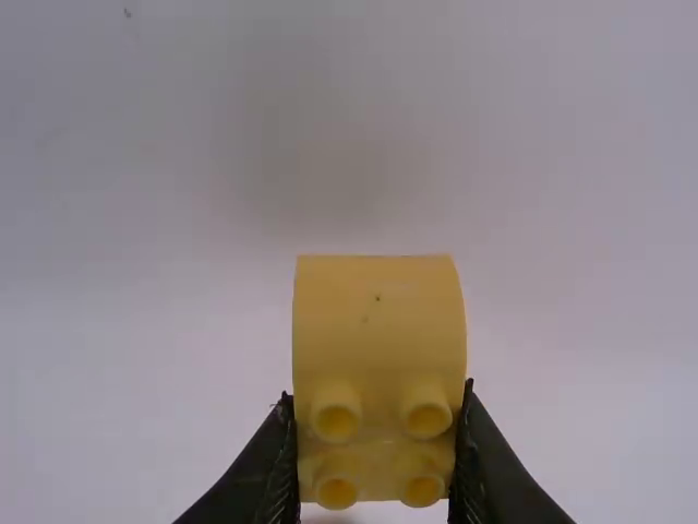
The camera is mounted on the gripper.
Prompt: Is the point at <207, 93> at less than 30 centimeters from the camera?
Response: yes

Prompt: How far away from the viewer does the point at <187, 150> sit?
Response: about 13.6 centimeters

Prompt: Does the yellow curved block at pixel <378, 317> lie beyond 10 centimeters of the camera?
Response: no

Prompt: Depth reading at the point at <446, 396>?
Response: about 7.8 centimeters

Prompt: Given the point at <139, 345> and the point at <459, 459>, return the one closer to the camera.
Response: the point at <459, 459>

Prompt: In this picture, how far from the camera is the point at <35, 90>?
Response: about 12.4 centimeters

